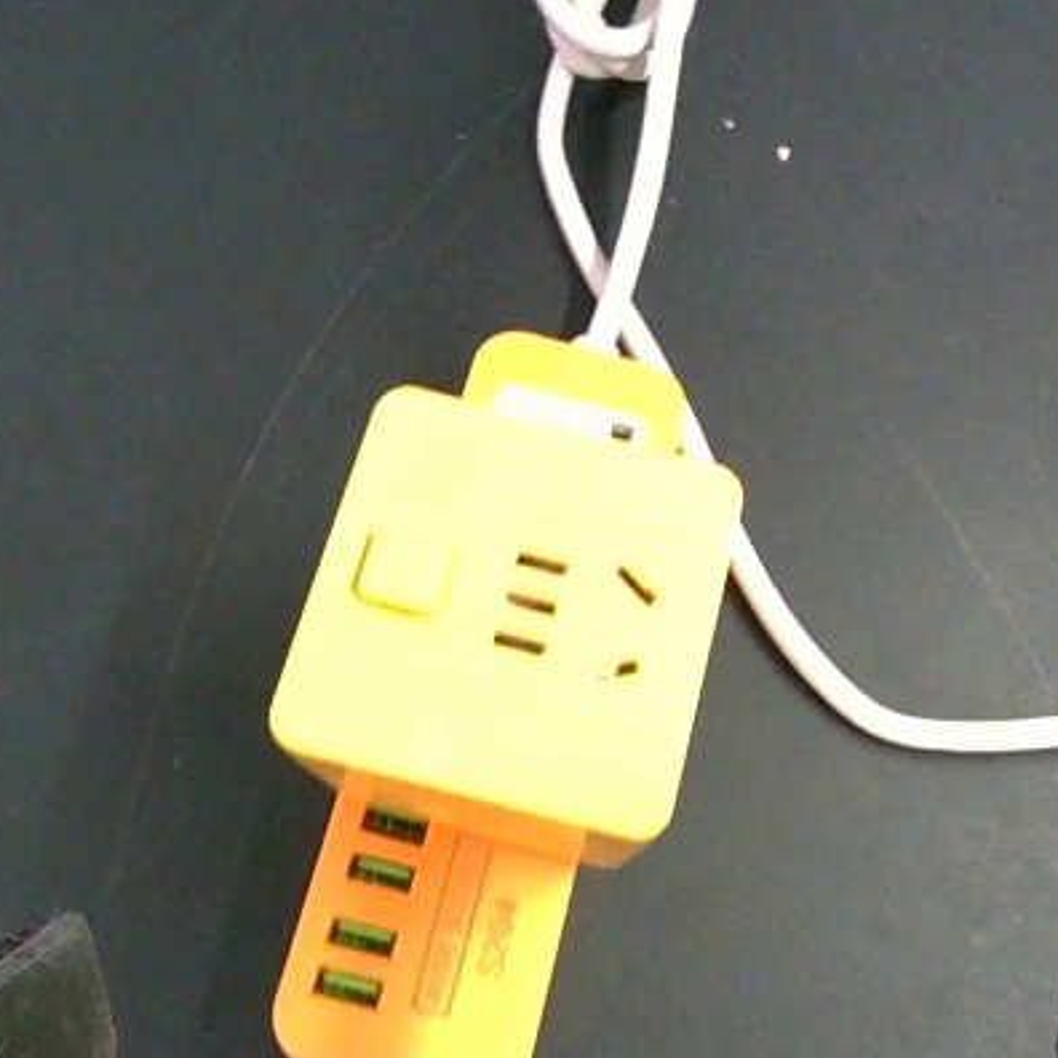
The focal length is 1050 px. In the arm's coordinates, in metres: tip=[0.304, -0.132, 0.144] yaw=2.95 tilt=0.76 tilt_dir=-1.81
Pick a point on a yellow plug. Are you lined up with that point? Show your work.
Yellow plug: at (492, 671)
Going straight down, the gripper lands at: (565, 987)
Offset right in the image ≈ -0.013 m
Offset up in the image ≈ 0.044 m
Image right, in the arm's axes = (cos(yaw), sin(yaw)) = (cos(2.95), sin(2.95)) = (-0.982, 0.190)
Image up, in the arm's axes = (-sin(yaw), cos(yaw)) = (-0.190, -0.982)
Move = offset right × image right + offset up × image up = -0.013 × (-0.982, 0.190) + 0.044 × (-0.190, -0.982) = (0.004, -0.046) m
New position = tip + move = (0.304, -0.132) + (0.004, -0.046) = (0.308, -0.178) m
Length of the move = √(0.004² + (-0.046)²) = 0.046 m
Lined up (within 0.02 m)? 0.046 ≥ 0.02, so no
